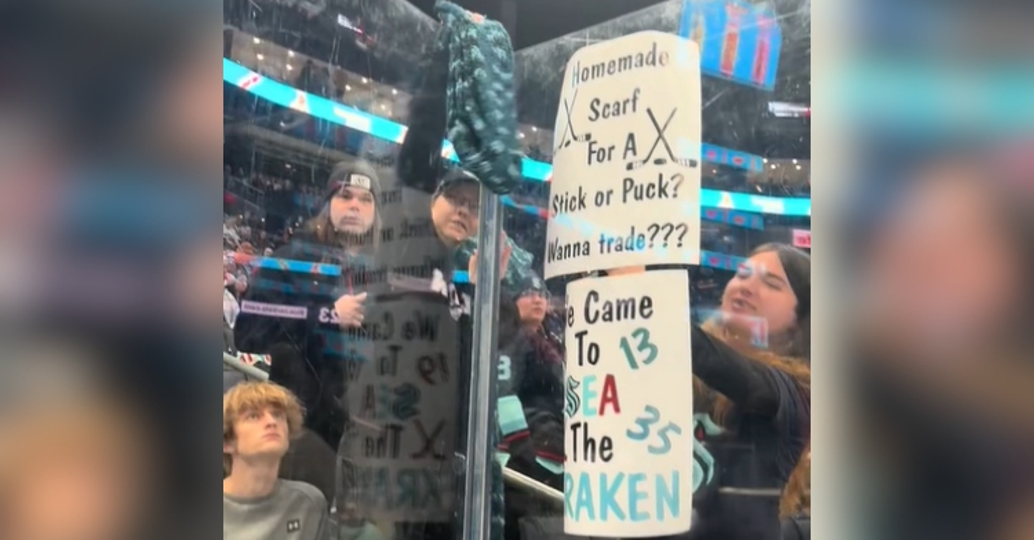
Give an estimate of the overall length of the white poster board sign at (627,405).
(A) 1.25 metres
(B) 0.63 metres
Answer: B
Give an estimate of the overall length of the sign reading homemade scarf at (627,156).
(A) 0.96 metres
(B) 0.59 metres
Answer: B
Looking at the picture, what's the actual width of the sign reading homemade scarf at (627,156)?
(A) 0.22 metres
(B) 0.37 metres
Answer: B
